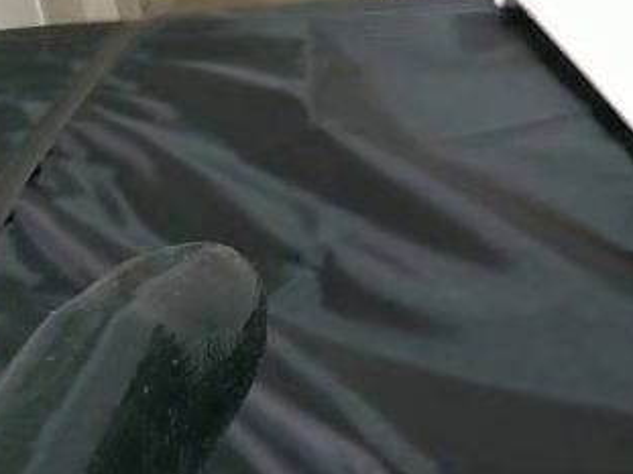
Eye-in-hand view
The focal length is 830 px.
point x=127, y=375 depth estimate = 7 centimetres
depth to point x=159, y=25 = 66 centimetres
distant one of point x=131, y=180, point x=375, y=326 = Point x=131, y=180
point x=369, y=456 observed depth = 22 centimetres
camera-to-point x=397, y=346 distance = 27 centimetres
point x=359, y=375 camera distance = 25 centimetres
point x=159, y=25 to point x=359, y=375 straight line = 47 centimetres
